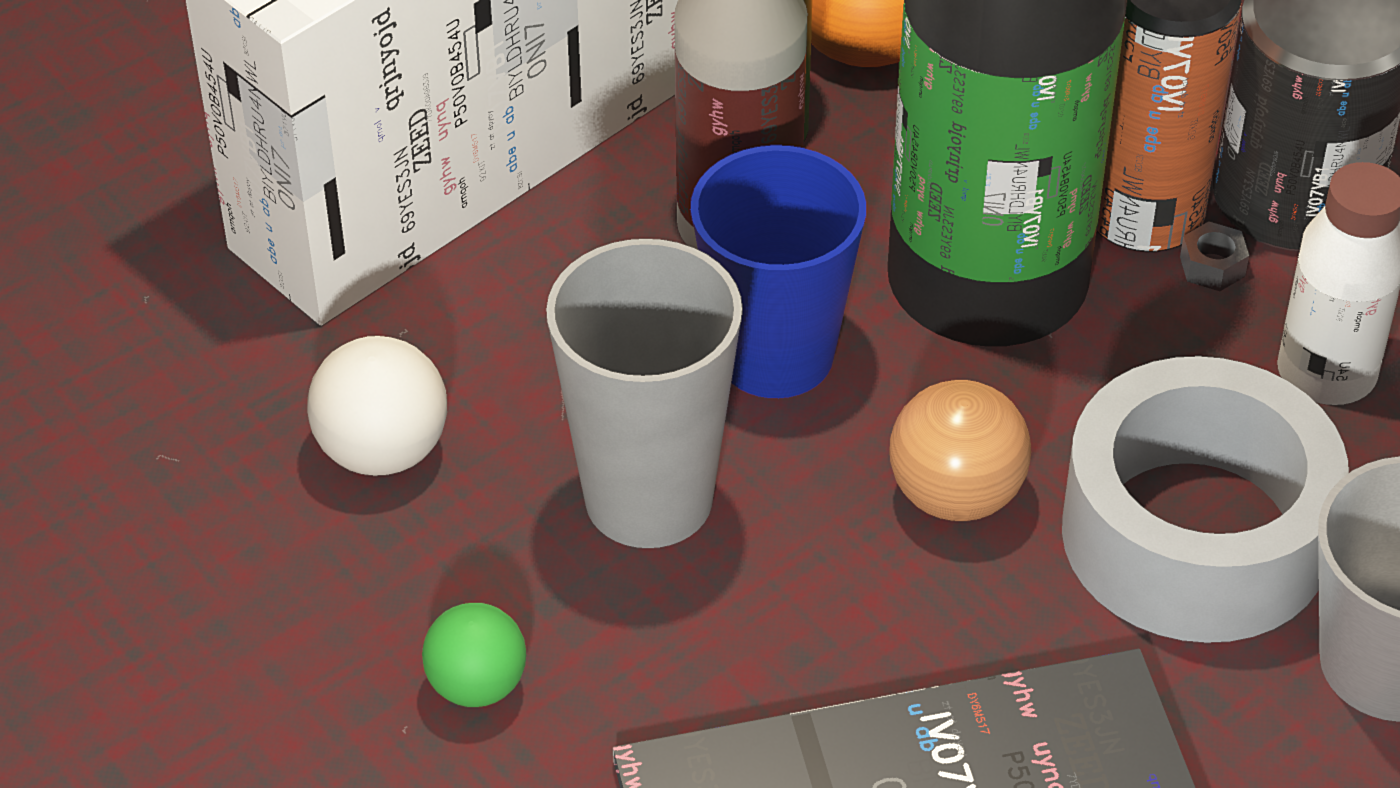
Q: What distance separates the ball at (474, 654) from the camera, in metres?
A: 1.16 metres.
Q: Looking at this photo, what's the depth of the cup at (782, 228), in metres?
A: 1.29 metres.
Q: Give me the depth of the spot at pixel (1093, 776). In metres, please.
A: 1.15 metres.
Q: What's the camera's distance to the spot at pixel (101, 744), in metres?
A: 1.18 metres.
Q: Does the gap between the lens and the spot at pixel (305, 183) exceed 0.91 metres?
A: Yep.
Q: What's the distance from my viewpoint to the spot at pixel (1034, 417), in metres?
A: 1.28 metres.
